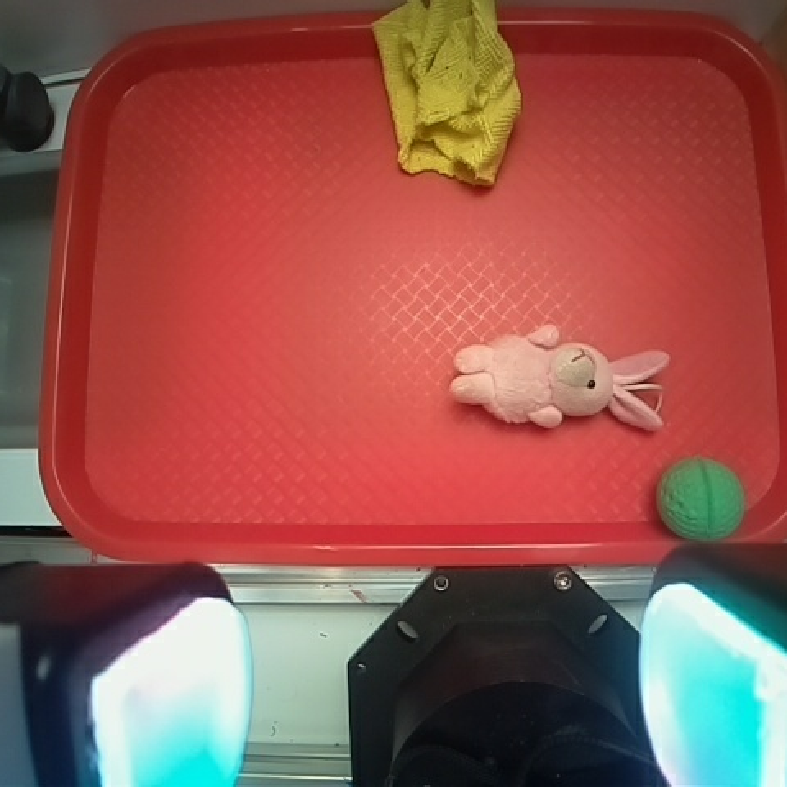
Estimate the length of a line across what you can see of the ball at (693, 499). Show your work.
Physical span ≈ 4.2 cm
Edges: (658, 499), (745, 499)
Span in the image = 745 - 658 = 87 px
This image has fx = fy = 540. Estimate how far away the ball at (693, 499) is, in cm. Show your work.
Depth = focal length * physical span / span in the image = 540 * 4.2 / 87 = 26.1 cm
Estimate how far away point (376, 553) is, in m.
0.271
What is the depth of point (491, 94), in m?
0.272
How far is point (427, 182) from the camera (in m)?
0.299
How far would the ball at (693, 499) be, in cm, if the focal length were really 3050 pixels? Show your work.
Depth = focal length * physical span / span in the image = 3050 * 4.2 / 87 = 147.2 cm
